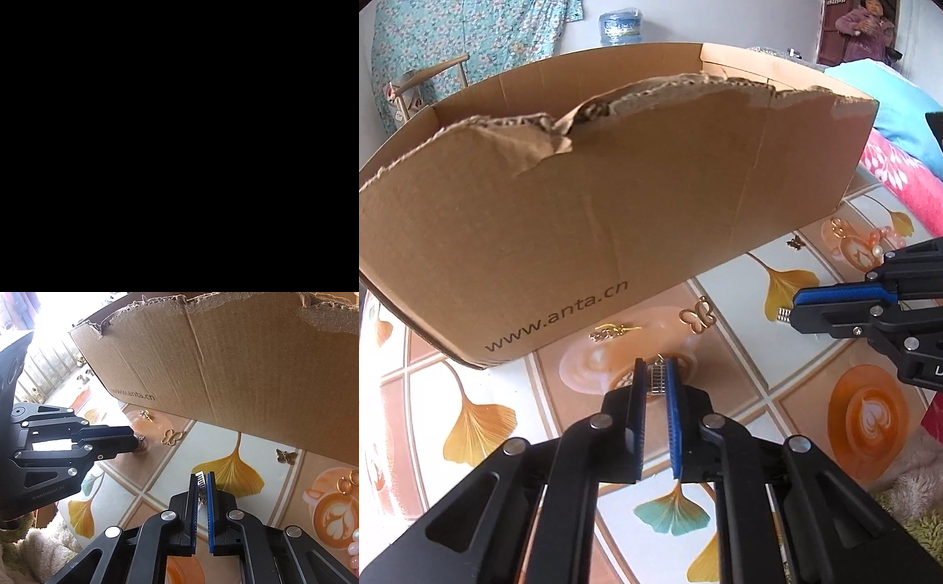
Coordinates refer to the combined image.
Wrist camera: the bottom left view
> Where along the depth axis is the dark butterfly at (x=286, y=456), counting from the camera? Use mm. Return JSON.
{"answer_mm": 120}
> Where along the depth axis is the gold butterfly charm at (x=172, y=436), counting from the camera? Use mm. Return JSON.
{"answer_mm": 169}
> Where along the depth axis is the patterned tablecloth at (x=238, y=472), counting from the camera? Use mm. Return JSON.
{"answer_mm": 128}
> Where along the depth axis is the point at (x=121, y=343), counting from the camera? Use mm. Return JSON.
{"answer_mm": 125}
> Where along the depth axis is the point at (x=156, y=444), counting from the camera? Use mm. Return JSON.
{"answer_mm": 170}
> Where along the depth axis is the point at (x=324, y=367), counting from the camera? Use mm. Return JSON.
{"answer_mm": 60}
